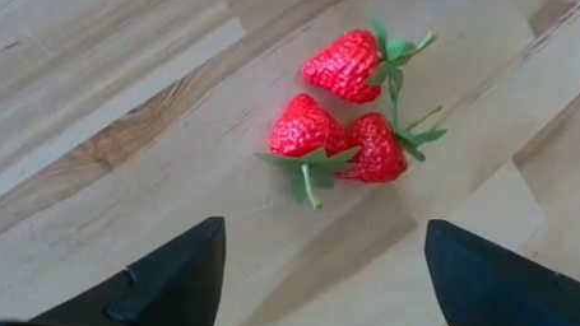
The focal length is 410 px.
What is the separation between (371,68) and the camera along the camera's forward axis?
0.561ft

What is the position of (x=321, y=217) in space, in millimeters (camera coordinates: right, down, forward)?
(15, 26, 195)

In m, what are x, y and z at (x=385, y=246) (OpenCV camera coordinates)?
(0.048, 0.042, 0.206)

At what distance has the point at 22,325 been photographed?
35mm

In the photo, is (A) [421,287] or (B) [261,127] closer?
(B) [261,127]

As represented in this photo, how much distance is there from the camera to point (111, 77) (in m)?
0.167

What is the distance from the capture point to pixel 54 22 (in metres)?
0.161

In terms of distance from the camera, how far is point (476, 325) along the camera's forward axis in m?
0.080

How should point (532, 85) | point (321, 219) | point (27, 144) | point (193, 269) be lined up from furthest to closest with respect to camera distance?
1. point (532, 85)
2. point (321, 219)
3. point (27, 144)
4. point (193, 269)

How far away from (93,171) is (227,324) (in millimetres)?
87

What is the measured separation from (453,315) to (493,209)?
15.8 centimetres

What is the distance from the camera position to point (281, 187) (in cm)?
18.9

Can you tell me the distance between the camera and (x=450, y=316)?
0.089 m

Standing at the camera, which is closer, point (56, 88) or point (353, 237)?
point (56, 88)

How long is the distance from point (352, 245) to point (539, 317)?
5.47 inches

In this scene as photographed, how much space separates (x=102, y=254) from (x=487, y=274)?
0.476ft

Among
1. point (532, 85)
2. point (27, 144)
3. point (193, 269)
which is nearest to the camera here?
point (193, 269)

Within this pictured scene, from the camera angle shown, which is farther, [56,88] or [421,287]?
[421,287]

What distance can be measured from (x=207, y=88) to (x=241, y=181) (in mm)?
43

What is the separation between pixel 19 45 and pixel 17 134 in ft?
0.113

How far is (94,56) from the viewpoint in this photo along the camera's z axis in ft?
0.541

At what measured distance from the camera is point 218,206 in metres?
0.180

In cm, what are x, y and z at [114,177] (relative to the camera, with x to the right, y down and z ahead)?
(-7.2, 0.6, 16.7)
